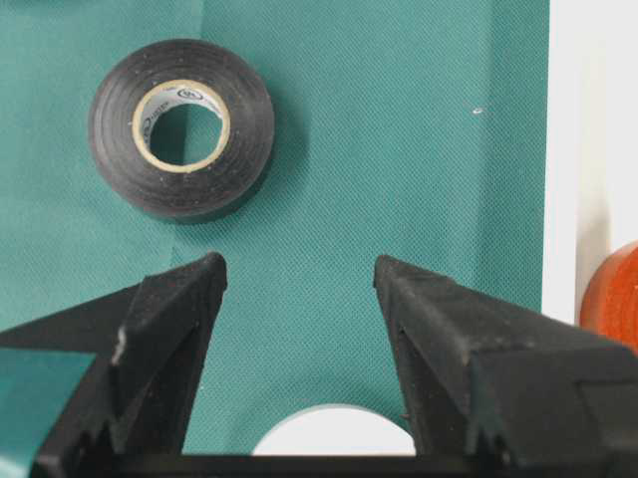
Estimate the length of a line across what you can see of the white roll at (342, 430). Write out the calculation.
Physical span ≈ 4.8 cm
Edges: (269, 430), (404, 430)
Apparent span = 404 − 269 = 135 px
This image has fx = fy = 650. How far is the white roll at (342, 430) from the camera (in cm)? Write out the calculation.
Distance = focal length × physical span / apparent span = 650 × 4.8 / 135 = 23.1 cm
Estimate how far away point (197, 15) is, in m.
0.271
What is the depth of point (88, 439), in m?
0.077
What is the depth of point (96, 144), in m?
0.241
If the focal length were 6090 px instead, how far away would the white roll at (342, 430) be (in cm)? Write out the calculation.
Distance = focal length × physical span / apparent span = 6090 × 4.8 / 135 = 216.5 cm
